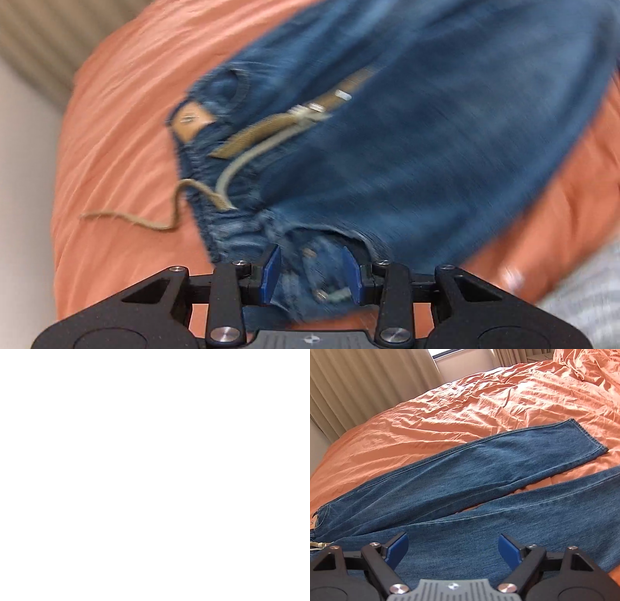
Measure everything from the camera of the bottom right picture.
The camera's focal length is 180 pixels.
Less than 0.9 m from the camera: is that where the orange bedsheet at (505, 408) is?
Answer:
Yes.
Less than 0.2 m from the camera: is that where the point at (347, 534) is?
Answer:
No.
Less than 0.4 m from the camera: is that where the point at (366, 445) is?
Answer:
No.
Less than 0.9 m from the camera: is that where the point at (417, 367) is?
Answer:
No.
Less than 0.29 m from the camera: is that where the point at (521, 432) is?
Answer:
No.
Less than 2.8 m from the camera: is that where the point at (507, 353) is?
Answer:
Yes.
